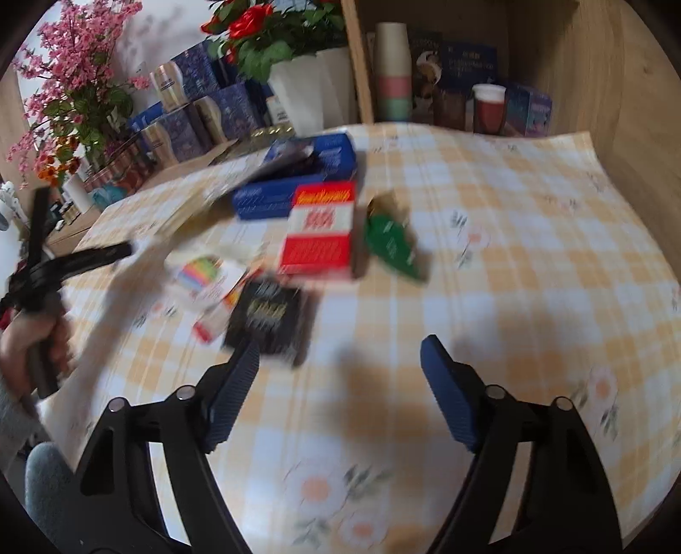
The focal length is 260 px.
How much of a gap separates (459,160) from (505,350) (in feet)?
0.874

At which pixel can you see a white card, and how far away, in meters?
(204,272), 0.237 meters

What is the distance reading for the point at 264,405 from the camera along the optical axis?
0.153 m

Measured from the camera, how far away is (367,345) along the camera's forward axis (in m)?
0.172

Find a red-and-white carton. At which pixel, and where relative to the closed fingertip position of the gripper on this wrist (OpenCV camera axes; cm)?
(319, 227), offset (-1.8, -7.3, 8.1)

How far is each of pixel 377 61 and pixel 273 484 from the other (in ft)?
1.762

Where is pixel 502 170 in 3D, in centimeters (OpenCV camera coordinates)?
(22.1, -14.1, 29.1)

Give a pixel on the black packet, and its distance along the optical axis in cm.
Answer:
[268, 317], 17.8 cm

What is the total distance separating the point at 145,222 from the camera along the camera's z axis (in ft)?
1.207

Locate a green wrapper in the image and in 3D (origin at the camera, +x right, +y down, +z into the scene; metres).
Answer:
(391, 246), at (0.034, -0.018, 0.176)

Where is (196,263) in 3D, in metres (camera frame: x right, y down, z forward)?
(-0.148, -0.010, 0.242)

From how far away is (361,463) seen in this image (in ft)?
0.399

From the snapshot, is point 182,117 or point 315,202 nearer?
point 315,202

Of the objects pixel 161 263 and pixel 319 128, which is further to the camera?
pixel 319 128

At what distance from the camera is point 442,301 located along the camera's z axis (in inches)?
7.22

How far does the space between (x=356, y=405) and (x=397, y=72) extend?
18.65 inches

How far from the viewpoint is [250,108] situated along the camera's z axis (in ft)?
1.869

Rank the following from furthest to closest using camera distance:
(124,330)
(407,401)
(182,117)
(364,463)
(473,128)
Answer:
1. (182,117)
2. (473,128)
3. (124,330)
4. (407,401)
5. (364,463)

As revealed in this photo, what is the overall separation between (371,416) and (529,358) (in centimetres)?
11.5

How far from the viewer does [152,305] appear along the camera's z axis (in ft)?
0.752

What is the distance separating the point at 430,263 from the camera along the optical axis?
20.8cm
